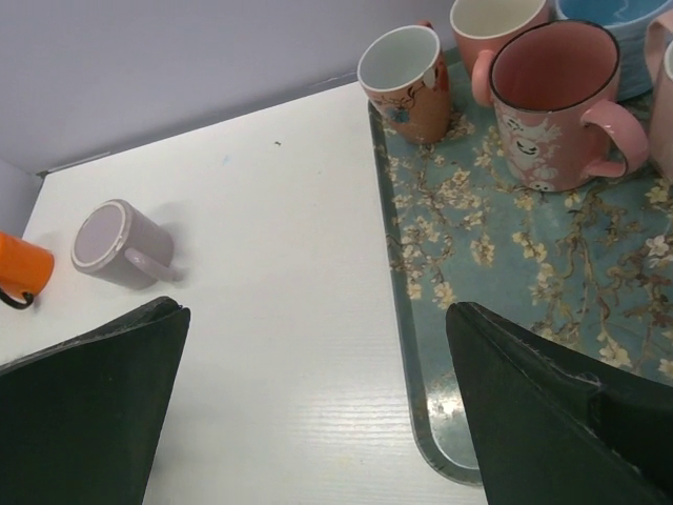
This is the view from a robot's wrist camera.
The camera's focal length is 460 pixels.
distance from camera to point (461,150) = 18.7in
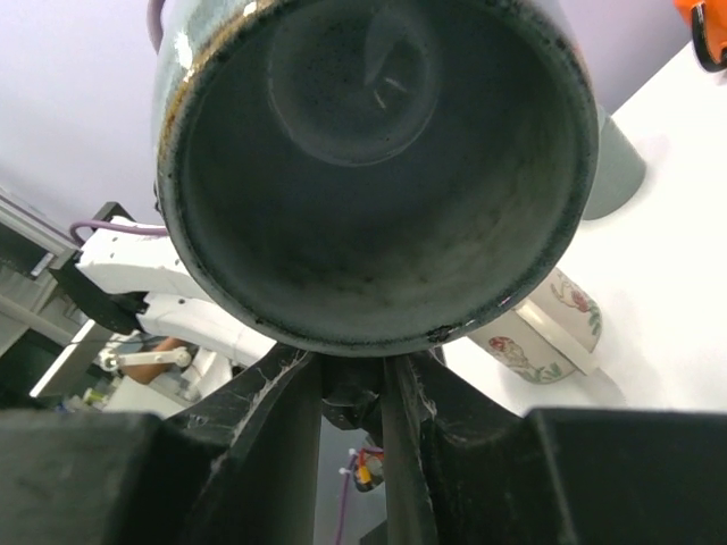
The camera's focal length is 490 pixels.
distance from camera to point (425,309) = 4.4in
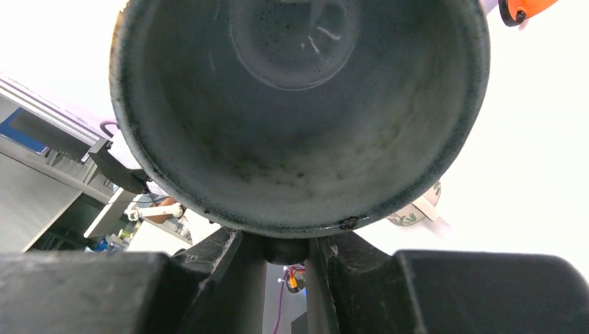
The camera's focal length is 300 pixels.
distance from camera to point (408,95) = 3.7in
